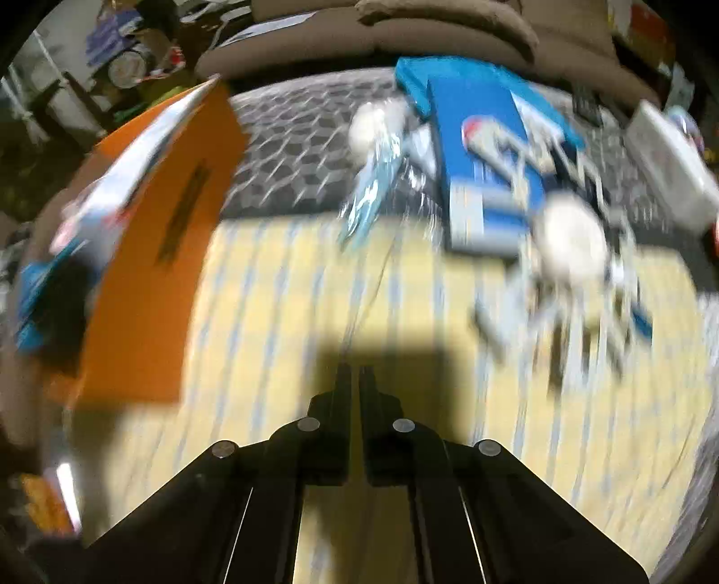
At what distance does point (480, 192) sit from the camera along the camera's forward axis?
0.491 ft

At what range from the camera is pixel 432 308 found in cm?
17.1

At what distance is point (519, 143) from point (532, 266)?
9.8cm

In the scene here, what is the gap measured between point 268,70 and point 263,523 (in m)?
0.997

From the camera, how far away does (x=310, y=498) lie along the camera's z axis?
5.31 inches

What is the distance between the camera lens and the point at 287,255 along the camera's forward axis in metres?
0.198

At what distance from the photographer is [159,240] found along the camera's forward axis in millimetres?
151

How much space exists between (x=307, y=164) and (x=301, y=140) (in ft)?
0.147

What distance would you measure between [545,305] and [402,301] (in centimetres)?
9.1

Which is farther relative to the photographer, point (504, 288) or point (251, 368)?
point (251, 368)

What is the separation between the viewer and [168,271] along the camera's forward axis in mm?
163

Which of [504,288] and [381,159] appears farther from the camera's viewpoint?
[381,159]

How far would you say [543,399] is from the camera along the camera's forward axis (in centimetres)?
13.9

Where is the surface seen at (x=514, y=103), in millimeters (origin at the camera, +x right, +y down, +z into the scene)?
(138, -168, 163)

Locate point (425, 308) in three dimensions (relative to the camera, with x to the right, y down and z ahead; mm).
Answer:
(45, 6, 171)

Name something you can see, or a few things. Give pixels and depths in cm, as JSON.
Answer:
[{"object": "white round model", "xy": [571, 247], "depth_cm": 13.1}, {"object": "orange box", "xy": [153, 270], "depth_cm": 14.7}, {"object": "yellow checked cloth", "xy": [279, 315], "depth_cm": 18.2}, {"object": "blue Pepsi box", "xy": [485, 148], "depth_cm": 15.4}]

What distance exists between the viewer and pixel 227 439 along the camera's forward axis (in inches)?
6.05
